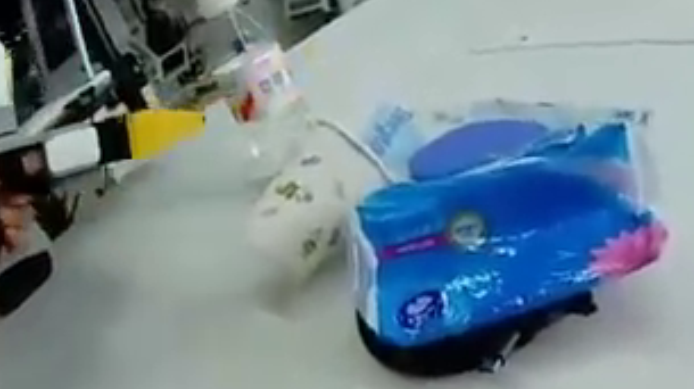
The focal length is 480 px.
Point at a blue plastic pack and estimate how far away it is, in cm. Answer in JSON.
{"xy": [467, 260], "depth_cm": 20.7}
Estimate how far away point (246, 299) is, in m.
0.302
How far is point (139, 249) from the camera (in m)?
0.422
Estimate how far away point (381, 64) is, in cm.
60.3
